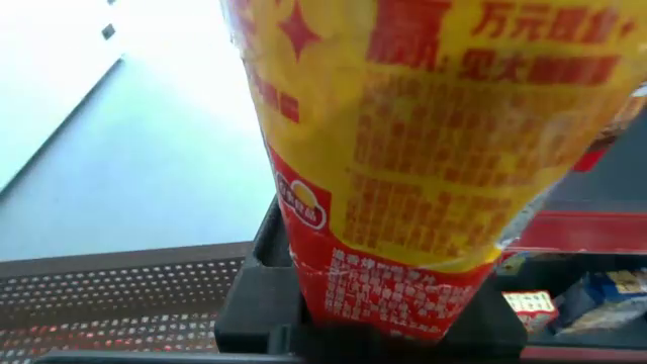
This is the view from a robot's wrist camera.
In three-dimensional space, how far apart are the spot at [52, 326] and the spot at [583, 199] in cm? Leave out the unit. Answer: 55.5
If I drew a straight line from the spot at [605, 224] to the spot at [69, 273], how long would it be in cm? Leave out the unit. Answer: 50.3
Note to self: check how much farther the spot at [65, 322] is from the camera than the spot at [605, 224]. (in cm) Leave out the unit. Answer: 5.9
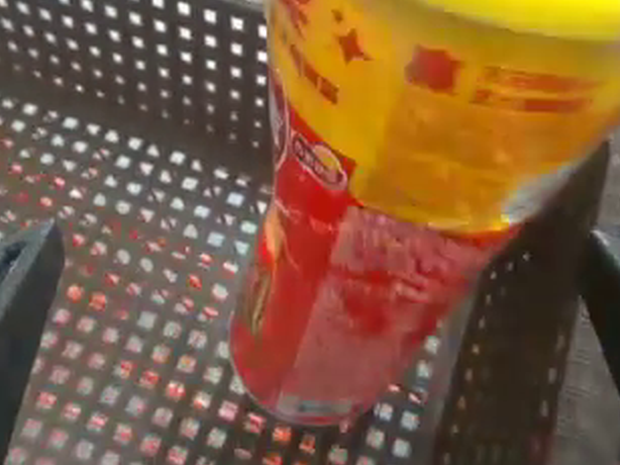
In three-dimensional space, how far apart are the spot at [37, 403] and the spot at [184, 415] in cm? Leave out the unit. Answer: 6.0
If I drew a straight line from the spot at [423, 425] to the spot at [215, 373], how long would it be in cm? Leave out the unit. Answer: 8.8
